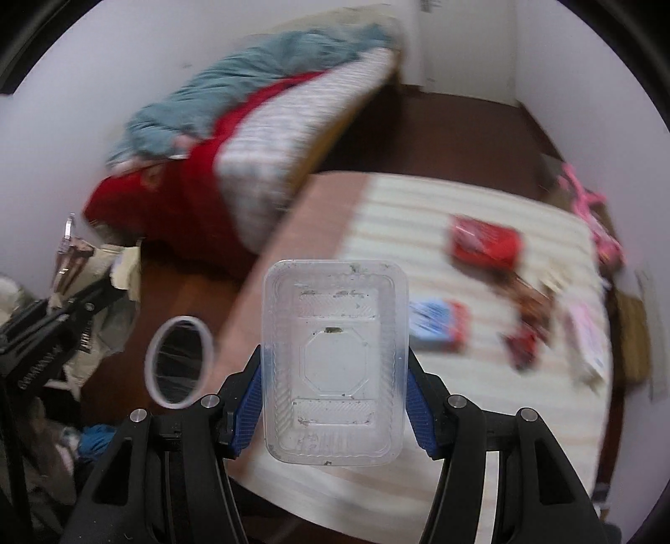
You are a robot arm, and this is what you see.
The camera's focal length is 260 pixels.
estimated 3D distance, the white-rimmed bin @ <180, 360> to the red can @ <486, 243>: 79.9 cm
true distance the striped table @ <398, 209> to the milk carton @ <440, 327>: 22.6 cm
lens-to-milk carton @ <440, 327> distance: 26.6 cm
depth to the striped table @ <398, 209>: 41.1 cm
